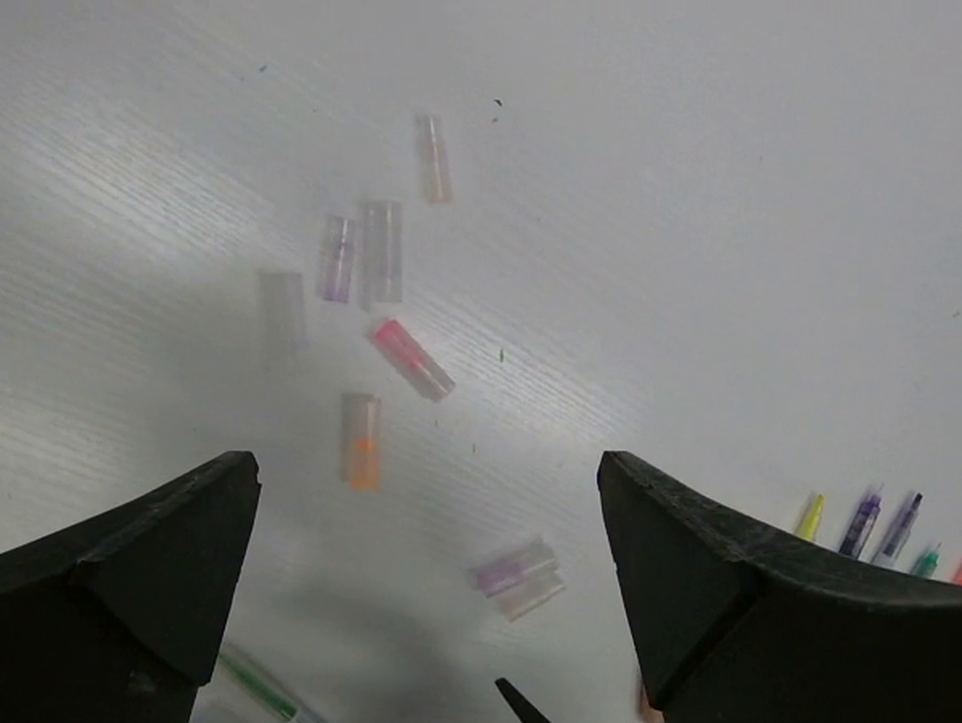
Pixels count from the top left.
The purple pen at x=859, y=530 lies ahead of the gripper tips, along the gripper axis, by 9 cm.
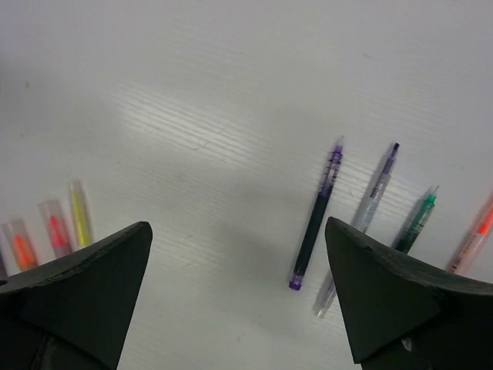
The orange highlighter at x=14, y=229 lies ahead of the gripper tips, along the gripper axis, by 6 cm.
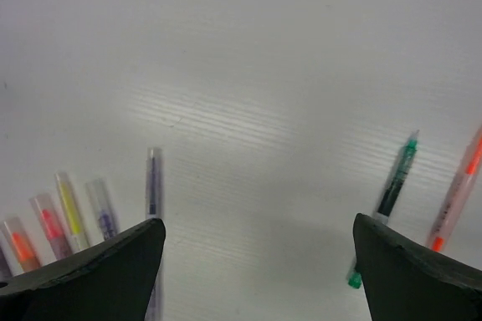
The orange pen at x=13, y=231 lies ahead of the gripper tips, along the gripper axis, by 7 cm.
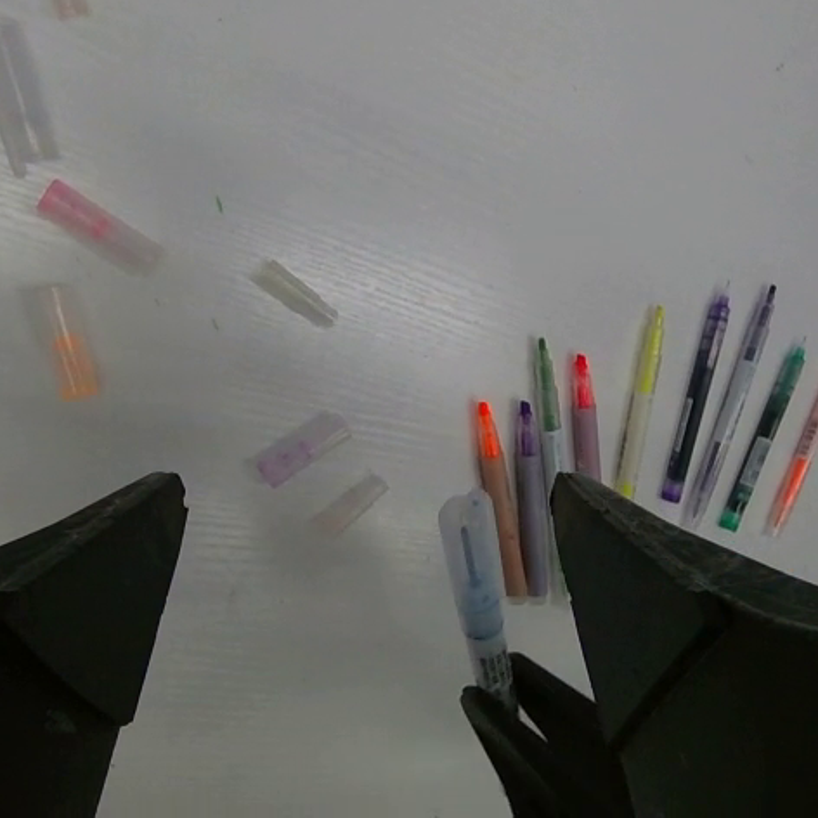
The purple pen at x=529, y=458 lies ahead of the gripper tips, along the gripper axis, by 10 cm.
